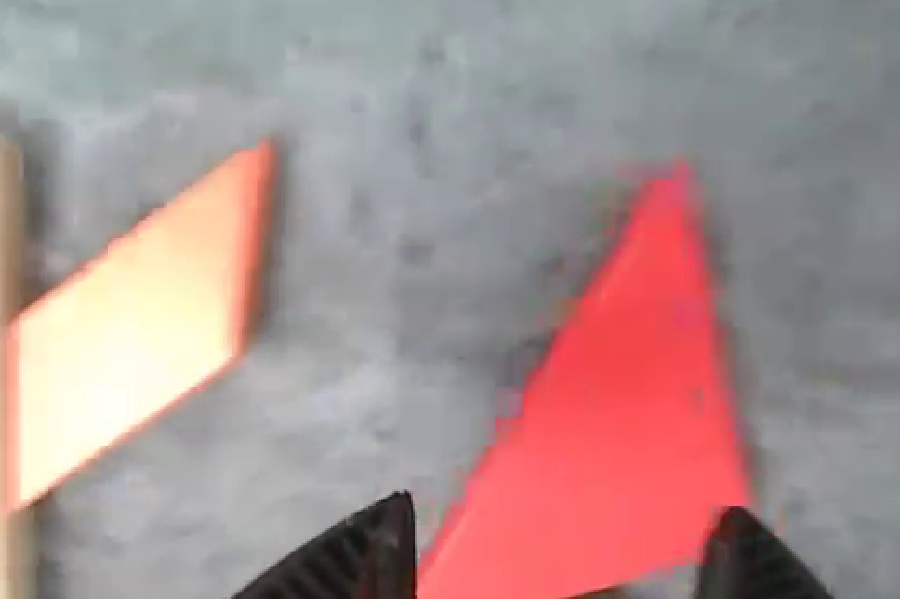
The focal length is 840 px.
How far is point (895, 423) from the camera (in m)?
0.147
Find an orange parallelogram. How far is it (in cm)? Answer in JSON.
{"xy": [153, 317], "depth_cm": 13.6}
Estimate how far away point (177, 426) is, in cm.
15.2
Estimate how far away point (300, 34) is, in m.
0.129
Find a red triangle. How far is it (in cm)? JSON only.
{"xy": [599, 490], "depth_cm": 14.5}
